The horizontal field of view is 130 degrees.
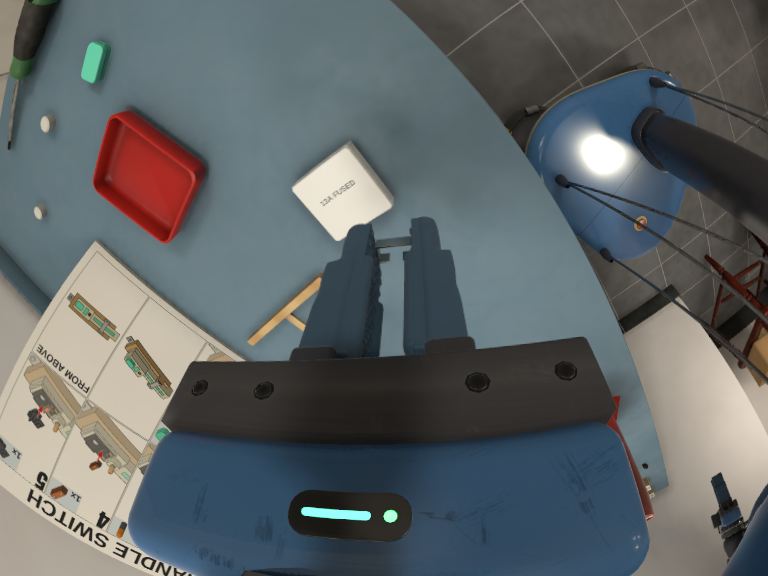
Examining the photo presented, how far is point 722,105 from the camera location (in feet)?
2.227

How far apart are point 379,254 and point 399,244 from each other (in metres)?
0.012

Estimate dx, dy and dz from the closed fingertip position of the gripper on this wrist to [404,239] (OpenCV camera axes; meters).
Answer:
(0.004, -0.003, -0.004)

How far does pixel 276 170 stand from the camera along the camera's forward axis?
22.9cm

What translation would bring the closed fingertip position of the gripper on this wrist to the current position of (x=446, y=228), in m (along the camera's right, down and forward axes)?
(0.042, -0.027, 0.098)

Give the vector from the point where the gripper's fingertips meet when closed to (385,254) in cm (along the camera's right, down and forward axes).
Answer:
(-0.4, 0.3, 0.3)

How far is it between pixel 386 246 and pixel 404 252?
0.012m

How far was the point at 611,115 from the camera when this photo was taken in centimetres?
60.5

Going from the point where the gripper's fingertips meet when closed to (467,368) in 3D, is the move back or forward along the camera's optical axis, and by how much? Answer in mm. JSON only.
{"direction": "back", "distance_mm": 89}

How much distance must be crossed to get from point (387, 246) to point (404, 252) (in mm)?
11

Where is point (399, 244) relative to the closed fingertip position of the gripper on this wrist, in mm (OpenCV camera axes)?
(1, 0, -7)

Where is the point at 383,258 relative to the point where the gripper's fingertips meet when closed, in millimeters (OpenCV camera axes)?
(-5, 5, 0)

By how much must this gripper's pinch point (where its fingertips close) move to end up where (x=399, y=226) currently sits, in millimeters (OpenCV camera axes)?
(6, -28, 100)

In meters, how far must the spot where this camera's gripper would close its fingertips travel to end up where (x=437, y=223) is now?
0.107

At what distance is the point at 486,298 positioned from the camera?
0.288m

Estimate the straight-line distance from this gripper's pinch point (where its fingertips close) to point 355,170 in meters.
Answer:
0.085

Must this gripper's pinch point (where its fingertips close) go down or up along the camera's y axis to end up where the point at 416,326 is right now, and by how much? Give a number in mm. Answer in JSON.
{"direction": "down", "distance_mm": 28}

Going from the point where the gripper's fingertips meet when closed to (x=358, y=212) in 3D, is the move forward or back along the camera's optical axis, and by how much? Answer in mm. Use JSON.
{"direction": "forward", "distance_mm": 76}

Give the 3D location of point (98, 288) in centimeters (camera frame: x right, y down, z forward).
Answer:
(-29.5, 0.1, 26.4)

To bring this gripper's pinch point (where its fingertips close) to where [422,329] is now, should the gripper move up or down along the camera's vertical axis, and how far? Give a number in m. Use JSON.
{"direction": "down", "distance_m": 0.029}
